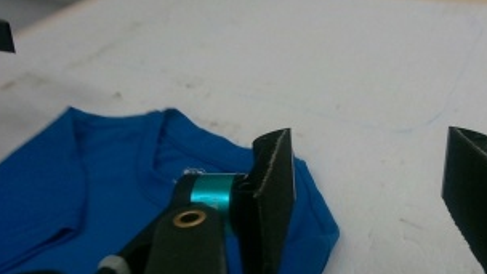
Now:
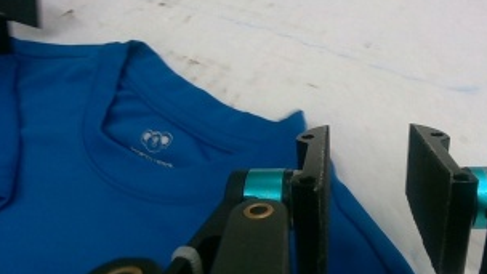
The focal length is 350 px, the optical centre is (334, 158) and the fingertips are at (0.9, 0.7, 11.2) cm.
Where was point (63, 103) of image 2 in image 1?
[118, 156]
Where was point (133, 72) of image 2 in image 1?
[170, 130]
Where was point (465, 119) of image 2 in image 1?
[403, 150]
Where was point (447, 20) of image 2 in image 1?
[392, 87]
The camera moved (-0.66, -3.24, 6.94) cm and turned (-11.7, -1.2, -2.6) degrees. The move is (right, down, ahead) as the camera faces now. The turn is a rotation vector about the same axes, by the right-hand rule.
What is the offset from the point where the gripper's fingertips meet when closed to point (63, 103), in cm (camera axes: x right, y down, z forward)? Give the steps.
Same point in image 1: (118, 156)
Lens distortion: small
Corrected for the turn = (118, 156) rotated by (11.7, 1.2, 2.6) degrees = (125, 74)
Parallax in x = 125 − 63 = 62 px
Pixels from centre = 125 − 334 = -209 px
Depth = (focal length × move right − pixels from centre × move ahead) ÷ parallax = (350 × (-0.66) − (-209) × 6.94) ÷ 62 = (-231 − (-1450.46)) ÷ 62 = 1219.46 ÷ 62 = 19.7 cm
Right of the camera ≈ -15.5 cm
Down from the camera ≈ -3.1 cm
From the fingertips = (right, down, depth) − fingertips = (-15.5, -3.1, 19.7) − (0.9, 0.7, 11.2) = (-16.4, -3.8, 8.5) cm
Between the fingers? no
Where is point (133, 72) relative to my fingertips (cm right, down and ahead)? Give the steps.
Same point in image 1: (170, 130)
Lens distortion: small
Corrected for the turn = (170, 130) rotated by (11.7, 1.2, 2.6) degrees = (176, 49)
Parallax in x = 176 − 133 = 43 px
Pixels from centre = 176 − 334 = -158 px
Depth = (focal length × move right − pixels from centre × move ahead) ÷ parallax = (350 × (-0.66) − (-158) × 6.94) ÷ 43 = (-231 − (-1096.52)) ÷ 43 = 865.52 ÷ 43 = 20.1 cm
Right of the camera = (x − centre x) × depth ÷ focal length = (133 − 334) × 20.1 ÷ 350 = -11.5 cm
Down from the camera = (y − centre y) × depth ÷ focal length = (72 − 158) × 20.1 ÷ 350 = -4.9 cm
From the fingertips = (right, down, depth) − fingertips = (-11.5, -4.9, 20.1) − (0.9, 0.7, 11.2) = (-12.4, -5.6, 8.9) cm
Between the fingers? no
